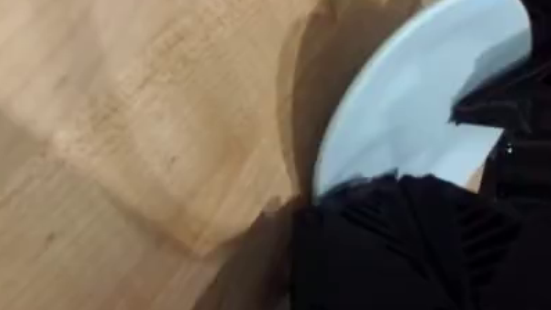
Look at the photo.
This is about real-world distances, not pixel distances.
d(the spot at [471, 269], the spot at [101, 58]) = 11.1 centimetres
the spot at [238, 168] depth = 14.3 centimetres
the spot at [122, 128] depth (from camera) = 10.6 centimetres
the spot at [471, 269] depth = 14.1 centimetres
